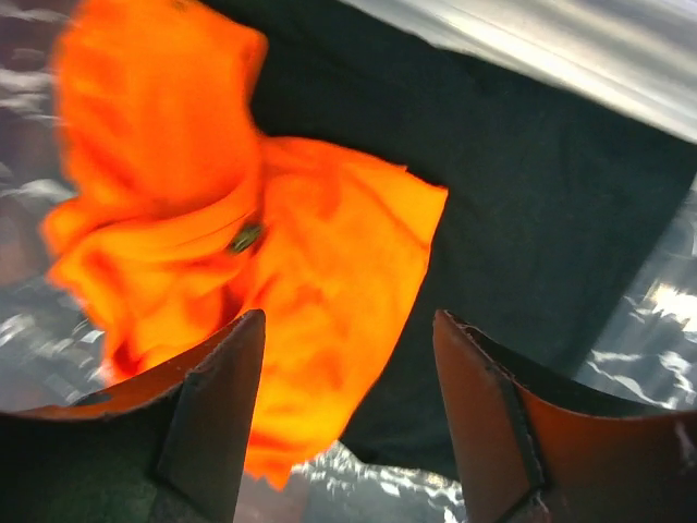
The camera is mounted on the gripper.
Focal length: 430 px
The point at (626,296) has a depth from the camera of 25.0 cm.
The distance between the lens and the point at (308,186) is 20.1 cm.
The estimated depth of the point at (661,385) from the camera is 26.9 cm.
